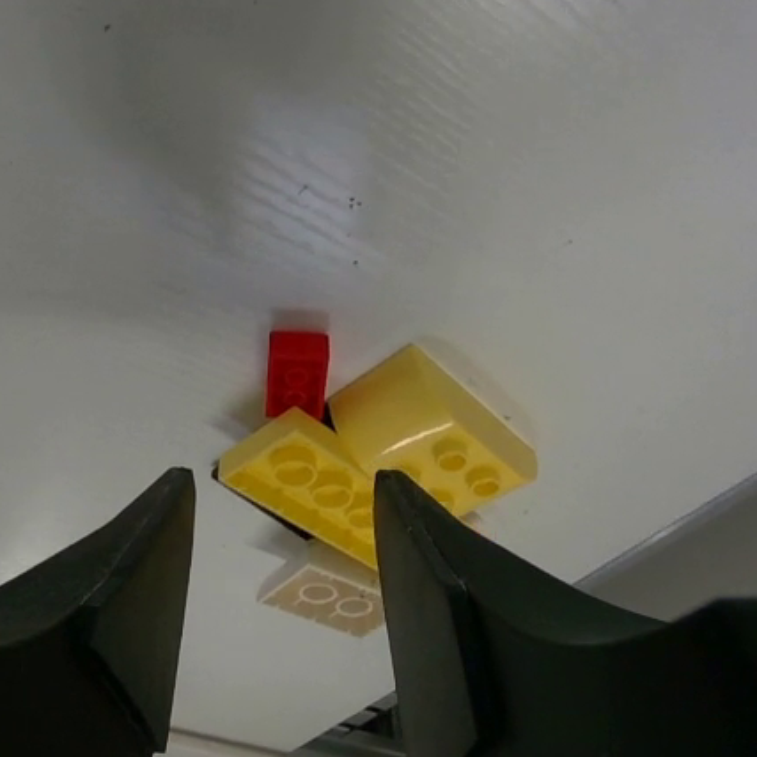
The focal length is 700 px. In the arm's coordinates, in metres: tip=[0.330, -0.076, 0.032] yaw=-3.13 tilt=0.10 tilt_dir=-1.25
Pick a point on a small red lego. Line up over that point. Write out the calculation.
Small red lego: pixel (300, 355)
Spot straight below the gripper: (287, 343)
Offset right in the picture ≈ 0.003 m
Offset up in the picture ≈ -0.002 m
Picture right, in the arm's axes = (cos(yaw), sin(yaw)) = (cos(-3.13), sin(-3.13)) = (-1.000, -0.012)
Picture up, in the arm's axes = (-sin(yaw), cos(yaw)) = (0.012, -1.000)
Move = offset right × picture right + offset up × picture up = 0.003 × (-1.000, -0.012) + (-0.002) × (0.012, -1.000) = (-0.003, 0.002) m
New position = tip + move = (0.330, -0.076) + (-0.003, 0.002) = (0.327, -0.074) m
Distance to move = √((-0.003)² + 0.002²) = 0.004 m
Lined up before the move (within 0.02 m)? 0.004 < 0.02, so yes
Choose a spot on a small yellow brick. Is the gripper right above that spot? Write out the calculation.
Small yellow brick: pixel (291, 467)
Spot straight below the gripper: (287, 343)
Offset right in the picture ≈ 0.002 m
Offset up in the picture ≈ -0.036 m
Picture right, in the arm's axes = (cos(yaw), sin(yaw)) = (cos(-3.13), sin(-3.13)) = (-1.000, -0.012)
Picture up, in the arm's axes = (-sin(yaw), cos(yaw)) = (0.012, -1.000)
Move = offset right × picture right + offset up × picture up = 0.002 × (-1.000, -0.012) + (-0.036) × (0.012, -1.000) = (-0.002, 0.036) m
New position = tip + move = (0.330, -0.076) + (-0.002, 0.036) = (0.328, -0.040) m
Distance to move = √((-0.002)² + 0.036²) = 0.036 m
Lined up (within 0.02 m)? 0.036 ≥ 0.02, so no
